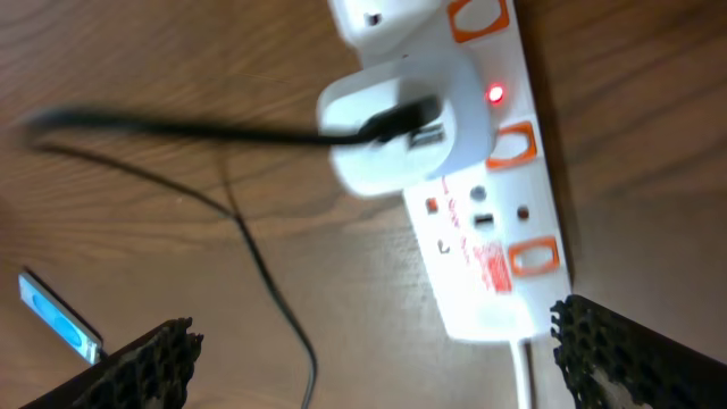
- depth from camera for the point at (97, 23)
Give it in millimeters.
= 262
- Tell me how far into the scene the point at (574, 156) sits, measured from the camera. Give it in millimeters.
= 168
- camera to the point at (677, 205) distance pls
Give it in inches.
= 6.3
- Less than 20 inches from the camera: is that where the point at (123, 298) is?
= yes
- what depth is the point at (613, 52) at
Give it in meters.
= 0.149
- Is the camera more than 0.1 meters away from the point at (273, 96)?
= yes
